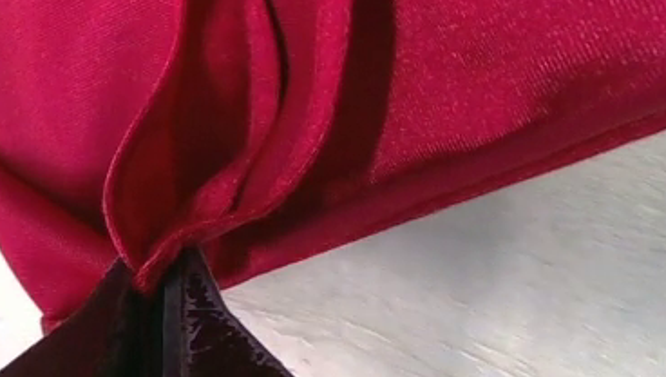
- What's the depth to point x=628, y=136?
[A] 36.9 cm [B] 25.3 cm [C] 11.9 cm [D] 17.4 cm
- C
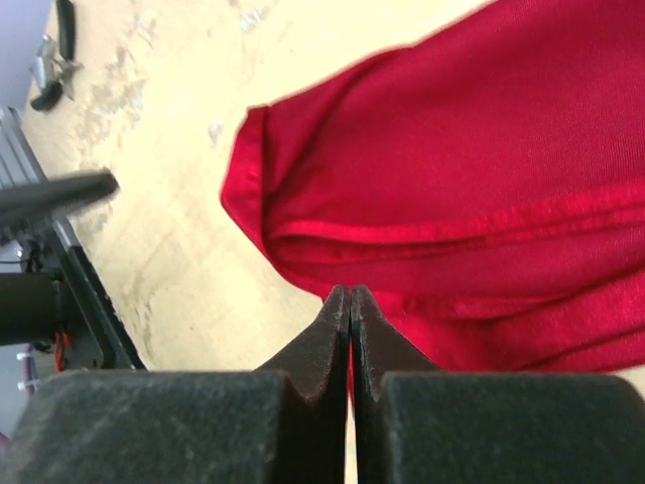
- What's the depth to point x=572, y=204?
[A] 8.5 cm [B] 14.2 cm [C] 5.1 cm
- B
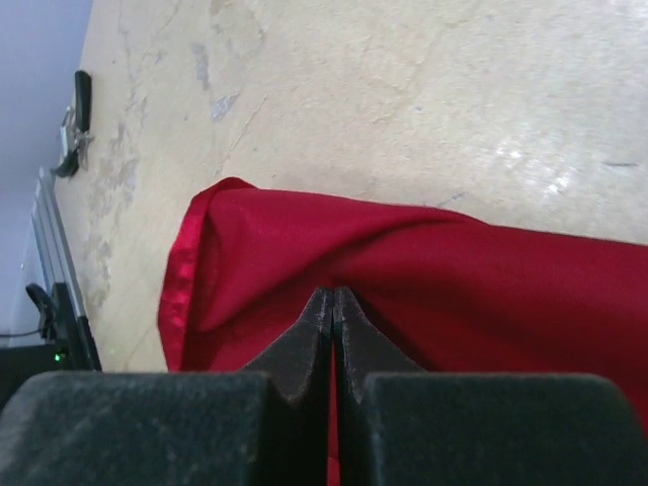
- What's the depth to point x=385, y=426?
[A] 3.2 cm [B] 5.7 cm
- A
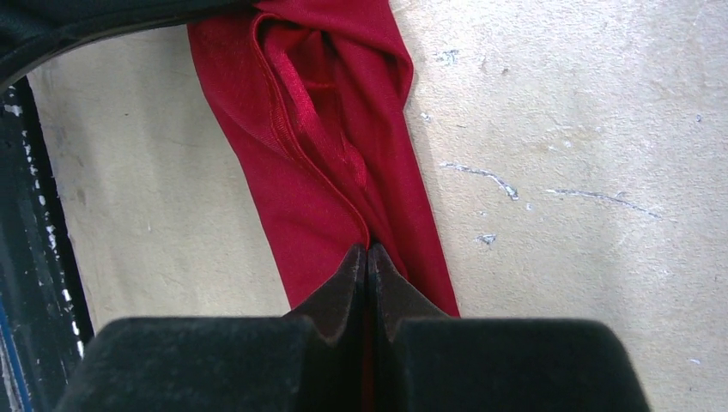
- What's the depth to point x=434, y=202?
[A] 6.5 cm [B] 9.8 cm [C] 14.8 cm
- C
